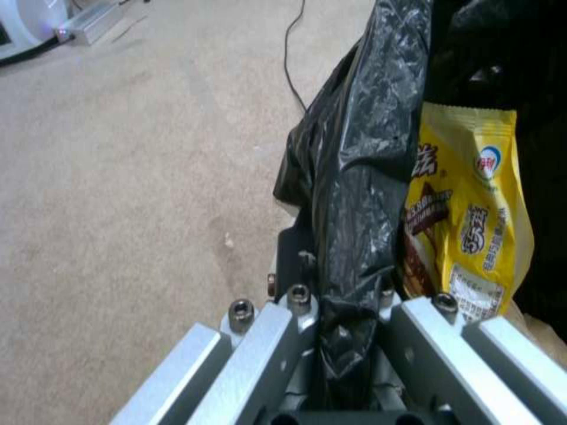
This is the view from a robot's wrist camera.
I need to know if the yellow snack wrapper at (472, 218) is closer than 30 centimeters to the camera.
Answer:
yes
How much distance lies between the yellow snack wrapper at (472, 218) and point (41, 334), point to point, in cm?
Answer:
about 60.5 centimeters
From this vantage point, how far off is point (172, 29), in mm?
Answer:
about 1150 millimeters
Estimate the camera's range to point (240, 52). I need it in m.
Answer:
about 1.017 meters
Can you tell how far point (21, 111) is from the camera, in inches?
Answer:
about 33.1 inches
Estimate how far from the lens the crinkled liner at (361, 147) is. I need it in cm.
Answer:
about 10.8 centimeters
